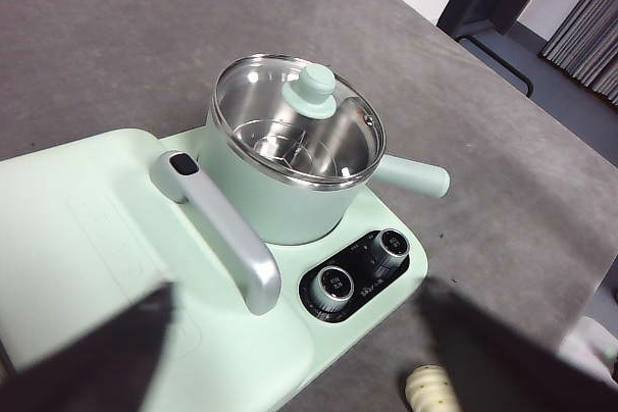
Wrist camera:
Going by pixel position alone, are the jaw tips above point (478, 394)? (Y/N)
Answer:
Y
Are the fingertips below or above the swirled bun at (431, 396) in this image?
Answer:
above
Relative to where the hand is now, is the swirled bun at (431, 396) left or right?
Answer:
right
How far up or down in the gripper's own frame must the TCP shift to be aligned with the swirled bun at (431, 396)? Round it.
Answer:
down 24 cm
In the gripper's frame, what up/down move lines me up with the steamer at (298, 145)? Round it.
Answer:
down 5 cm
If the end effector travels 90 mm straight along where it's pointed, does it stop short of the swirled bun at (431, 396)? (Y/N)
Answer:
Y
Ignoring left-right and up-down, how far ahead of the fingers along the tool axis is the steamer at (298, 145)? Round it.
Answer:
30 cm
